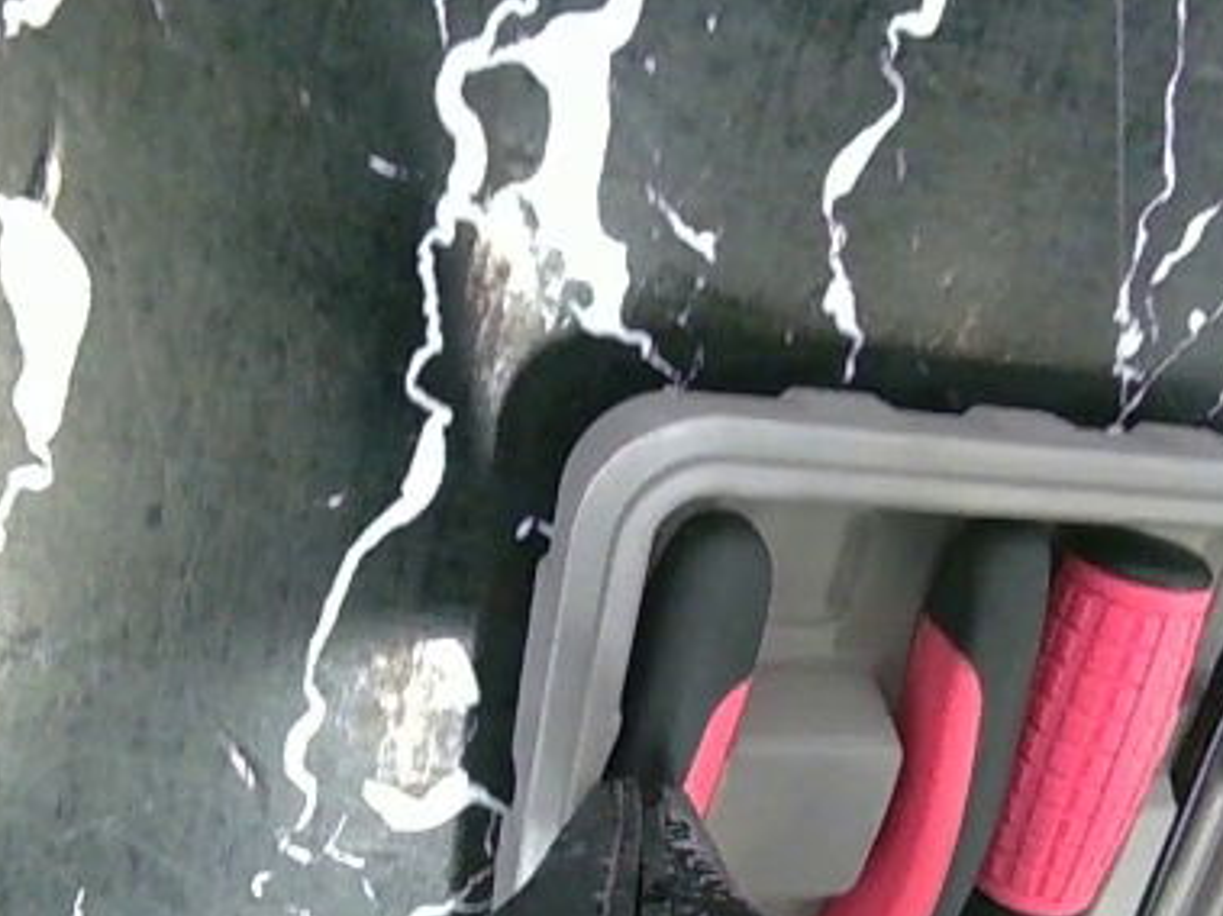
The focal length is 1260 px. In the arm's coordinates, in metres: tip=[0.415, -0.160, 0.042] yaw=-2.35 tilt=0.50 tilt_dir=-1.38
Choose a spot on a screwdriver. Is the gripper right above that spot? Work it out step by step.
Screwdriver: at (1134, 598)
Spot straight below the gripper: (635, 809)
Gap right in the image ≈ 0.068 m
Gap up in the image ≈ 0.018 m
Image right, in the arm's axes = (cos(yaw), sin(yaw)) = (cos(-2.35), sin(-2.35)) = (-0.703, -0.711)
Image up, in the arm's axes = (-sin(yaw), cos(yaw)) = (0.711, -0.703)
Move = gap right × image right + gap up × image up = 0.068 × (-0.703, -0.711) + 0.018 × (0.711, -0.703) = (-0.035, -0.061) m
New position = tip + move = (0.415, -0.160) + (-0.035, -0.061) = (0.380, -0.221) m
Length of the move = √((-0.035)² + (-0.061)²) = 0.070 m
Lined up (within 0.02 m)? 0.070 ≥ 0.02, so no
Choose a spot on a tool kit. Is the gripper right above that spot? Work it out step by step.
Tool kit: at (1160, 733)
Spot straight below the gripper: (635, 809)
Gap right in the image ≈ 0.076 m
Gap up in the image ≈ -0.003 m
Image right, in the arm's axes = (cos(yaw), sin(yaw)) = (cos(-2.35), sin(-2.35)) = (-0.703, -0.711)
Image up, in the arm's axes = (-sin(yaw), cos(yaw)) = (0.711, -0.703)
Move = gap right × image right + gap up × image up = 0.076 × (-0.703, -0.711) + (-0.003) × (0.711, -0.703) = (-0.056, -0.052) m
New position = tip + move = (0.415, -0.160) + (-0.056, -0.052) = (0.359, -0.212) m
Length of the move = √((-0.056)² + (-0.052)²) = 0.076 m
Lined up (within 0.02 m)? 0.076 ≥ 0.02, so no
